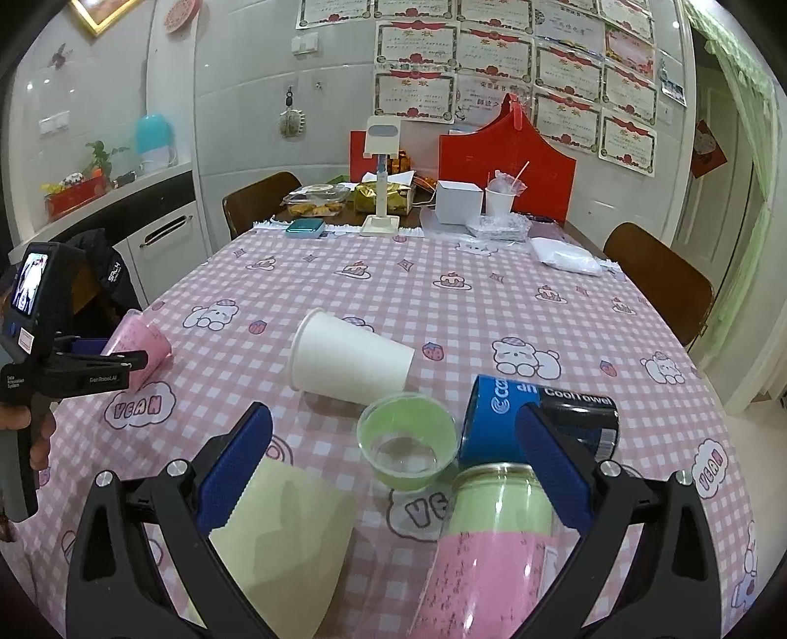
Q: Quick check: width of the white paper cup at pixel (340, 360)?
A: Roughly 5.9 centimeters
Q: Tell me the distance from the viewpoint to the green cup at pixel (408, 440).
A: Roughly 21.9 centimeters
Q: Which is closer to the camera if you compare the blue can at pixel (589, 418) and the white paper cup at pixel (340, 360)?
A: The blue can
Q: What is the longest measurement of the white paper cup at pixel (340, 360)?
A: Roughly 8.8 centimeters
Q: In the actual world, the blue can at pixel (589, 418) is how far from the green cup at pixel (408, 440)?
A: Roughly 13.3 centimeters
